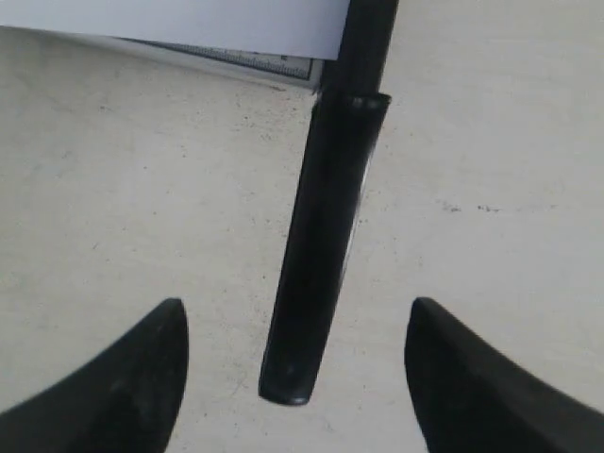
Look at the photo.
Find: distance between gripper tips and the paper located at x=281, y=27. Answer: Roughly 10 cm
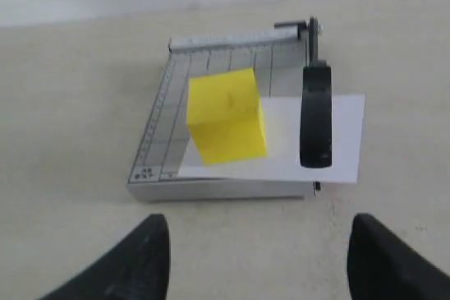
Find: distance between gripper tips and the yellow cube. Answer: Roughly 22 cm
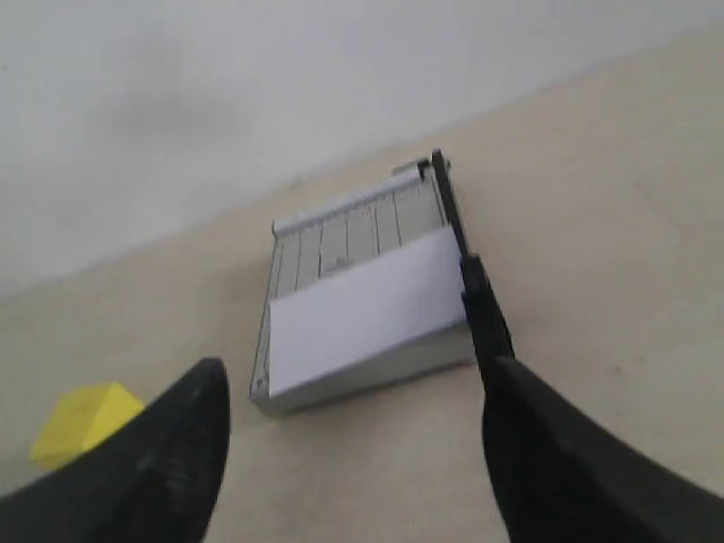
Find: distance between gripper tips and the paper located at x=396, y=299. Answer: Roughly 30 cm
